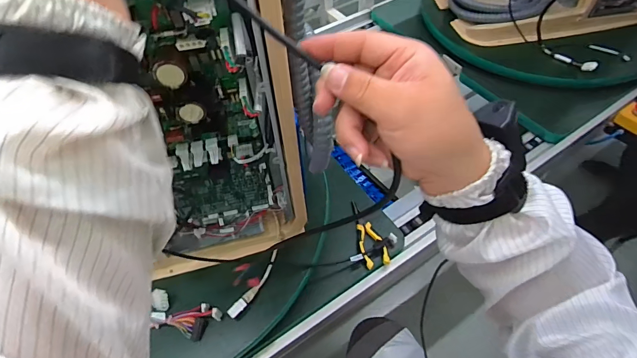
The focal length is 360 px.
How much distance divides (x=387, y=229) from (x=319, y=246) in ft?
0.462

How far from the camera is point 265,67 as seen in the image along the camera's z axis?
0.388 meters

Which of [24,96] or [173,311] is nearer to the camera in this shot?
[24,96]

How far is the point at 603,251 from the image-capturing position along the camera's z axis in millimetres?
318

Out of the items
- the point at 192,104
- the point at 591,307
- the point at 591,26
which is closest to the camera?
the point at 591,307

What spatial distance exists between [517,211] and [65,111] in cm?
29.3

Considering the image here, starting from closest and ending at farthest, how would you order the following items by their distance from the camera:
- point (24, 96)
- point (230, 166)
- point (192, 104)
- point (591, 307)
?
point (24, 96) → point (591, 307) → point (192, 104) → point (230, 166)

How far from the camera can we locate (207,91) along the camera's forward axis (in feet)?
1.404

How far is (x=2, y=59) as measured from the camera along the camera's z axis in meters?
0.157

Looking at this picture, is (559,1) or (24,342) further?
(559,1)

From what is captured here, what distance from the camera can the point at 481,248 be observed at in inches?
11.18

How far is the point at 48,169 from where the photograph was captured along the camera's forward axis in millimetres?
157

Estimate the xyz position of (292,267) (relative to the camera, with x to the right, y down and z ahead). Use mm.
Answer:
(-48, 165, 670)

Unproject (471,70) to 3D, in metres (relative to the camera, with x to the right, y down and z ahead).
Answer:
(0.436, -0.308, 1.028)

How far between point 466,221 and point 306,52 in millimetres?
182

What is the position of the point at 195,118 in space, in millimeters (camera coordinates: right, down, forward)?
(-145, -71, 428)

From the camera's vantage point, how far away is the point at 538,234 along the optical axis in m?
0.271

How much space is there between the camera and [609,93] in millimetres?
951

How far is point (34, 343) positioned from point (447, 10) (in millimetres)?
1225

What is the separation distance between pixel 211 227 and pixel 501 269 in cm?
48.2

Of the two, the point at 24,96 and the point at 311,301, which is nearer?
the point at 24,96

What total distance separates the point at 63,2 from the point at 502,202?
0.293m

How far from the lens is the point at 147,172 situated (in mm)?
192
